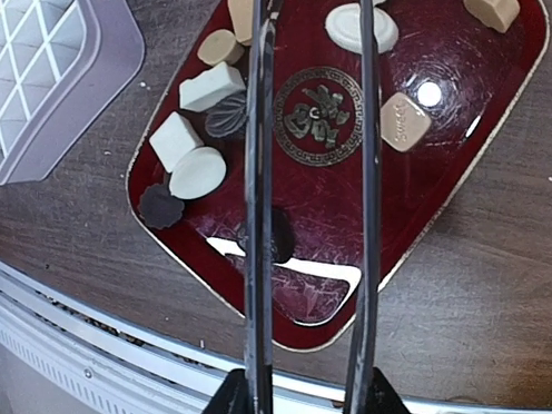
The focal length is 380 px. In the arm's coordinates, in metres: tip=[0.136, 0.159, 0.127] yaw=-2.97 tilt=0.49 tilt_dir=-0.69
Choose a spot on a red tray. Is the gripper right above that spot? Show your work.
Red tray: at (427, 174)
Spot straight below the gripper: (305, 383)
Gap right in the picture ≈ 0.029 m
Gap up in the picture ≈ 0.052 m
Picture right, in the arm's axes = (cos(yaw), sin(yaw)) = (cos(-2.97), sin(-2.97)) = (-0.985, -0.171)
Picture up, in the arm's axes = (-sin(yaw), cos(yaw)) = (0.171, -0.985)
Move = gap right × picture right + gap up × picture up = 0.029 × (-0.985, -0.171) + 0.052 × (0.171, -0.985) = (-0.020, -0.056) m
Target = tip + move = (0.136, 0.159) + (-0.020, -0.056) = (0.116, 0.103) m
Length of the move = √((-0.020)² + (-0.056)²) = 0.059 m
Lined up (within 0.02 m)? 0.059 ≥ 0.02, so no
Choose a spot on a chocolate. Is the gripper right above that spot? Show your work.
Chocolate: at (344, 27)
Spot straight below the gripper: (305, 383)
Gap right in the picture ≈ -0.010 m, ignoring height (the point only appears right of the landing spot because of the viewpoint)
Gap up in the picture ≈ 0.129 m
Picture right, in the arm's axes = (cos(yaw), sin(yaw)) = (cos(-2.97), sin(-2.97)) = (-0.985, -0.171)
Picture up, in the arm's axes = (-sin(yaw), cos(yaw)) = (0.171, -0.985)
Move = gap right × picture right + gap up × picture up = -0.010 × (-0.985, -0.171) + 0.129 × (0.171, -0.985) = (0.032, -0.125) m
Target = tip + move = (0.136, 0.159) + (0.032, -0.125) = (0.168, 0.034) m
Length of the move = √(0.032² + (-0.125)²) = 0.129 m
Lined up (within 0.02 m)? 0.129 ≥ 0.02, so no
